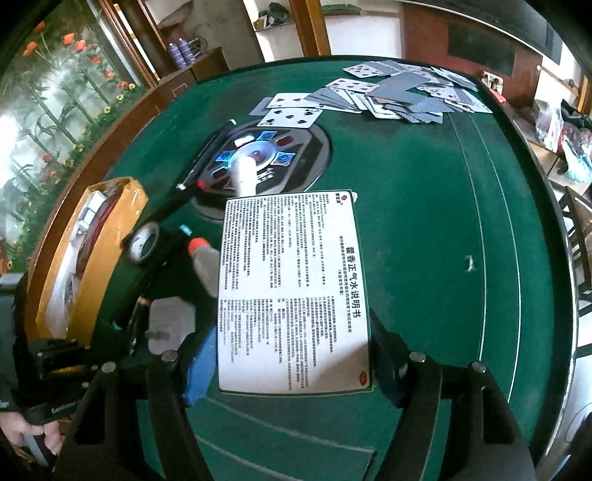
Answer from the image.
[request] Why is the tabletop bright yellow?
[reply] It isn't yellow; the tabletop is green.
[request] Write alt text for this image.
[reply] A printed sheet held by a black gripper above a green table with playing cards at the far end.
[request] Now find how far the point at column 303, row 202 is from the printed leaflet at pixel column 292, row 292. (Unit: m)
[reply] 0.047
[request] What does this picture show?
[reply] A gripper holds a white sheet of printed Chinese text over a green table, with scattered playing cards, an open box and various small items around it.
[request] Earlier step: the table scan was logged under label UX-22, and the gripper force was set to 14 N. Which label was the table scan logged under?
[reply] The table scan was logged under label UX-22.
